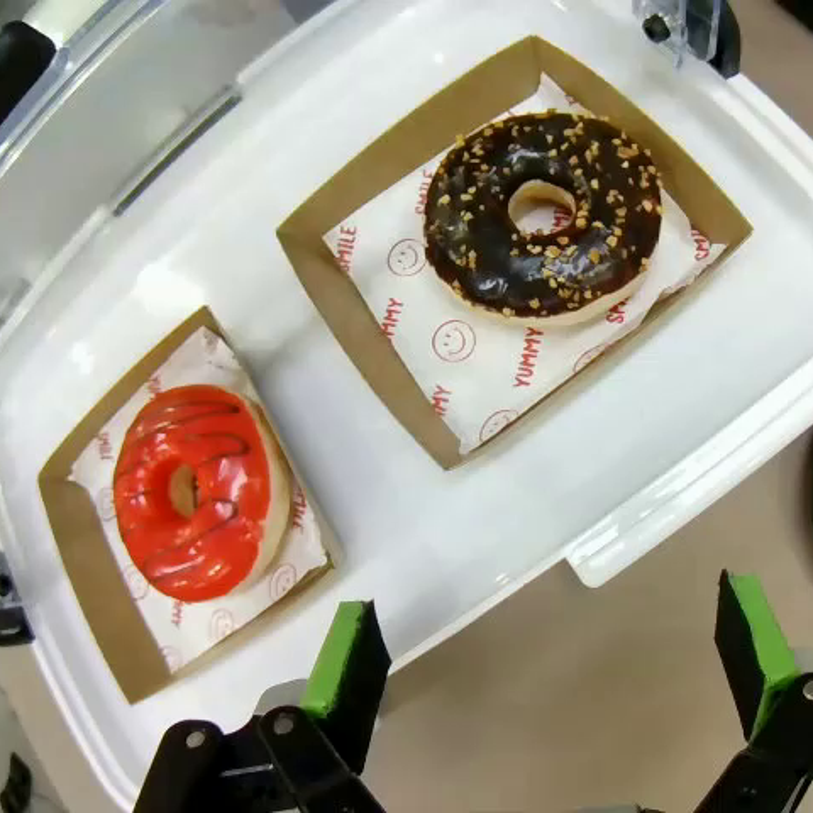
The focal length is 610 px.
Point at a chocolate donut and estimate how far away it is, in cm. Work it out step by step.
Location: (558, 278)
Edges: (425, 218), (659, 218)
Size in pixels = 659 - 425 = 234 px
Actual size ≈ 8.7 cm
Distance = focal length * actual size / size in pixels = 610 * 8.7 / 234 = 22.7 cm
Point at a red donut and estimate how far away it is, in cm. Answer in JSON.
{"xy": [200, 481], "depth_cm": 22.5}
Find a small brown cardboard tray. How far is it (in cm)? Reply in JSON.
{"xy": [508, 77], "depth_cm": 24.1}
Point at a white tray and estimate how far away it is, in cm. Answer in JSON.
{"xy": [785, 331], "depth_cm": 22.1}
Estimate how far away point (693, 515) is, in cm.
20.5
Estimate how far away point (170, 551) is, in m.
0.22
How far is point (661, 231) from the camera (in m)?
0.23
